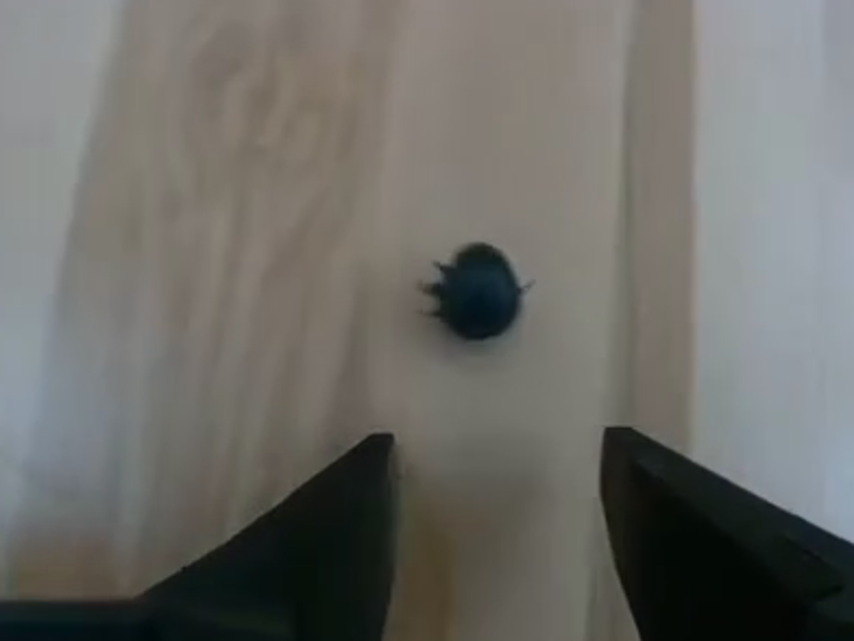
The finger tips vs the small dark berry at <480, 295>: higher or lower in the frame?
lower

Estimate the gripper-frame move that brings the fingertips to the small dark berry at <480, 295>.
0.1 inches to the left, 0.9 inches up, 0.6 inches forward

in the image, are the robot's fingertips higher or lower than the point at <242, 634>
higher

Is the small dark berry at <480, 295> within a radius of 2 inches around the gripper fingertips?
yep

